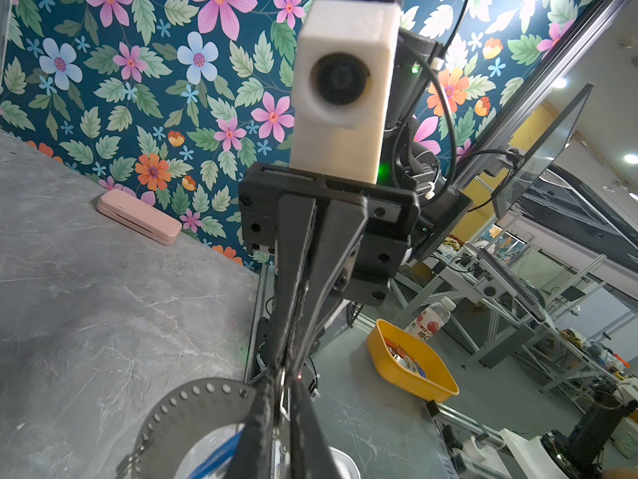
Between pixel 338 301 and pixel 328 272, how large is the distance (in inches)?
1.33

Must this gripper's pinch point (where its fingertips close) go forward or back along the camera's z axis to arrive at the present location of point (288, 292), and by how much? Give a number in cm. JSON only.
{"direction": "forward", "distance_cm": 2.3}

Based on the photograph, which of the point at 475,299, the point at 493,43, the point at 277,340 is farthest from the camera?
the point at 475,299

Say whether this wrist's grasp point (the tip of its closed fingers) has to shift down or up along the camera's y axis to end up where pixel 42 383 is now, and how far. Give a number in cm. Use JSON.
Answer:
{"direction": "down", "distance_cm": 10.0}

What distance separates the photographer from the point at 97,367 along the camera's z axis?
30.6 cm

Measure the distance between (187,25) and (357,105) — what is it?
617 millimetres

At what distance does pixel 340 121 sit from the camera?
114 millimetres

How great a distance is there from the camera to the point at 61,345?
0.974 feet

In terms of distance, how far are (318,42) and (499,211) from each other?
745 mm

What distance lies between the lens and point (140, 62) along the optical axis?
1.751ft

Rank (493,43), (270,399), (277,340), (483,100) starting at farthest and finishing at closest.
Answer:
(483,100)
(493,43)
(277,340)
(270,399)

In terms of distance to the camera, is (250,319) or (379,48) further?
(250,319)

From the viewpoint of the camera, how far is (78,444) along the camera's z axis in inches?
9.71

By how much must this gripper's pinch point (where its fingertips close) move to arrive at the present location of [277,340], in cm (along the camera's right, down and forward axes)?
(-0.4, -1.4, 1.3)

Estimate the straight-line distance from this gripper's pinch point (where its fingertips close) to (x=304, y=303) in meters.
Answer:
0.03

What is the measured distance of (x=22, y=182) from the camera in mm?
431

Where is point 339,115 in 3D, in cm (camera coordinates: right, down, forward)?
(0.7, -4.8, 11.3)

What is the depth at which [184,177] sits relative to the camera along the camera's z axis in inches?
25.41

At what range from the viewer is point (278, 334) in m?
0.11

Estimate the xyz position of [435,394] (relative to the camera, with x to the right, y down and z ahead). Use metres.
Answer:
(0.285, 0.362, 0.709)

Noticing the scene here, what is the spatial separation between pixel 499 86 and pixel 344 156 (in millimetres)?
675

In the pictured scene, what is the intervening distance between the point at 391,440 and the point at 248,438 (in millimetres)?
609

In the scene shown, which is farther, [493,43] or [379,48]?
[493,43]

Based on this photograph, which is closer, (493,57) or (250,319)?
(250,319)

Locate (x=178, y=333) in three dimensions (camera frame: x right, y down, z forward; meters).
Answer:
(-0.236, 0.147, 0.418)

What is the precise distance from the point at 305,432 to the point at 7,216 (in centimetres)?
58.6

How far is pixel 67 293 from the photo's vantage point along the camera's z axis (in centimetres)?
34.5
